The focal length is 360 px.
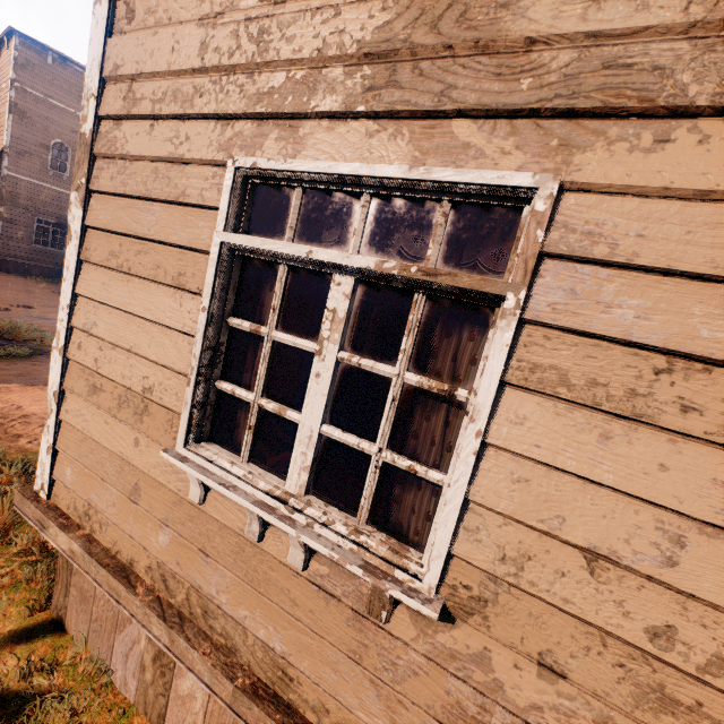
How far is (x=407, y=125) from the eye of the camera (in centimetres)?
135

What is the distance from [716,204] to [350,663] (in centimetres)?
203

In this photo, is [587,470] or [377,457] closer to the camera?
[587,470]

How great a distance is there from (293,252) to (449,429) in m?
0.98

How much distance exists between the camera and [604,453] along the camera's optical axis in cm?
109

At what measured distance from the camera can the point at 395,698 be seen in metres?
1.42

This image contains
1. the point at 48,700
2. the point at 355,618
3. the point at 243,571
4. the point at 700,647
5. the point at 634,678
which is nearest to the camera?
the point at 700,647

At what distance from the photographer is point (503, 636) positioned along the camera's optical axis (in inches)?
48.2

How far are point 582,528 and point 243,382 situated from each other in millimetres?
1589

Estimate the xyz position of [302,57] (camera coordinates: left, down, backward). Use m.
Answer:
(0.25, -1.28, -1.52)

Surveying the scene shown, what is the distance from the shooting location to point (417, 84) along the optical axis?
132cm

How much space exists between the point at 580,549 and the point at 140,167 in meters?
2.70

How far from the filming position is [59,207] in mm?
19266

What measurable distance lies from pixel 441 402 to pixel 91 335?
2.21m

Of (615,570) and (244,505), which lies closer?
(615,570)

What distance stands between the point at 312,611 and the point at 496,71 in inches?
86.0

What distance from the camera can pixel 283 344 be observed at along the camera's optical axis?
4375 mm

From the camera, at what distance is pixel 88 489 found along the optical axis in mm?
2318

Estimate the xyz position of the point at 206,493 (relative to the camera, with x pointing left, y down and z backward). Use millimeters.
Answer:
(791, 670, -1841)

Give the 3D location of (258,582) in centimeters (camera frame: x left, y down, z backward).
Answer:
(49, 104, -170)

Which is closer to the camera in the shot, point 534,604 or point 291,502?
point 534,604

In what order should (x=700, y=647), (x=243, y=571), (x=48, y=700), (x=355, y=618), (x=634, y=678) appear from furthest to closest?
1. (x=48, y=700)
2. (x=243, y=571)
3. (x=355, y=618)
4. (x=634, y=678)
5. (x=700, y=647)

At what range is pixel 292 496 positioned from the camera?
5.36ft
